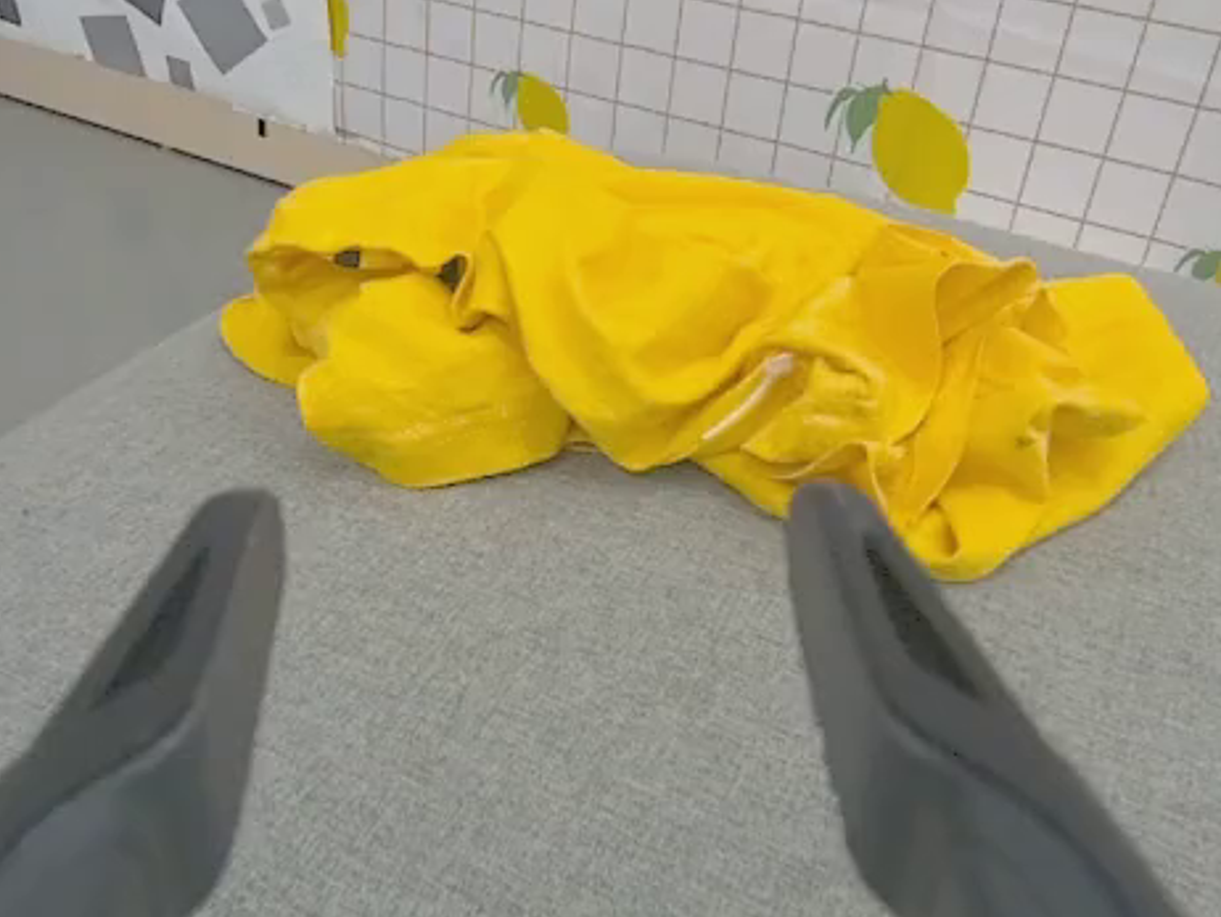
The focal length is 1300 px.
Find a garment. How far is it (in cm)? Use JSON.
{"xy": [527, 294], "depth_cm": 33.5}
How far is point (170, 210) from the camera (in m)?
1.366
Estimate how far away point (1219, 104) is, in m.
0.891
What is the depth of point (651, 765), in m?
0.273
